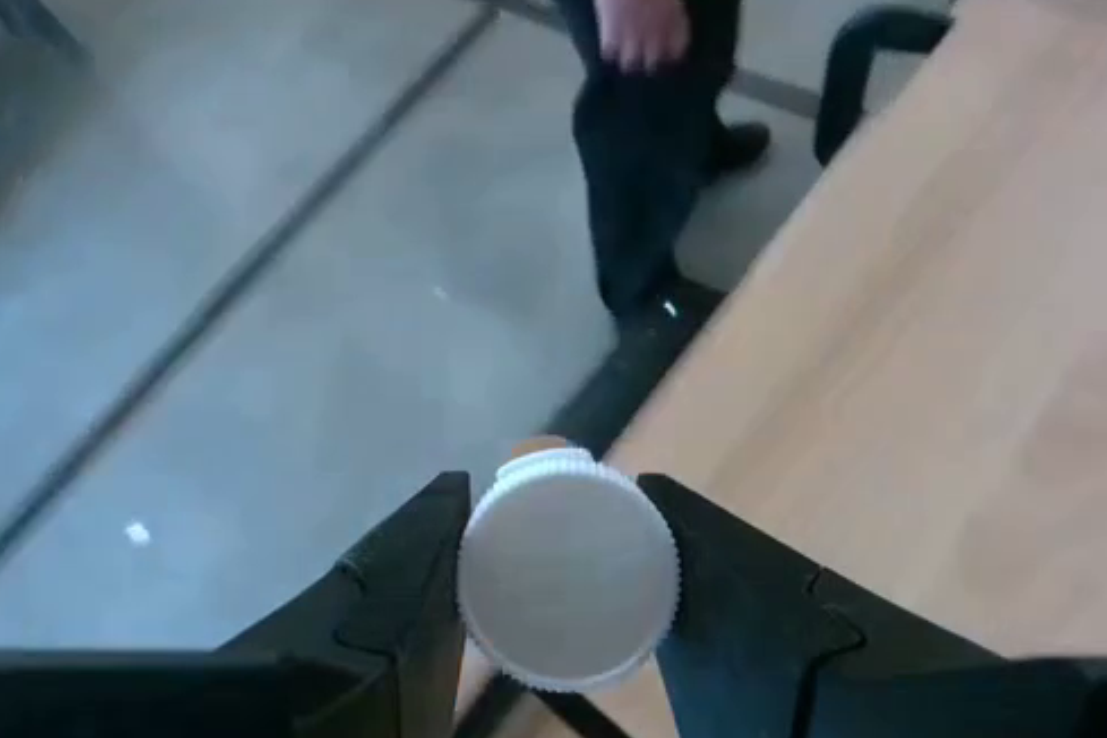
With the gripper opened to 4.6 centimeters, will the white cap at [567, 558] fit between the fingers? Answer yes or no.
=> Yes.
